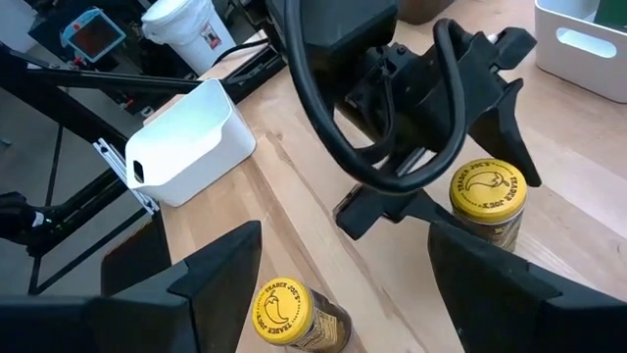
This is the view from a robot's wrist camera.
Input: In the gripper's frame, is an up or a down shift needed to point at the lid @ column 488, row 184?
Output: down
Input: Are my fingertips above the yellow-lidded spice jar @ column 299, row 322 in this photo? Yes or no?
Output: yes
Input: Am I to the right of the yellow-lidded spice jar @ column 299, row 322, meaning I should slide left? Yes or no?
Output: yes
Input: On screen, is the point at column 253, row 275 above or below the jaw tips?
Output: below
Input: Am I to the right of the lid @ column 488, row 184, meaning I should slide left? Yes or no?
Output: no
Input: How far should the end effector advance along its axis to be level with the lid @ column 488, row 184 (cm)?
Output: approximately 11.1 cm
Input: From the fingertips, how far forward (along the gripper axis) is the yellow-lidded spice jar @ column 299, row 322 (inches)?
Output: approximately 3.3 in
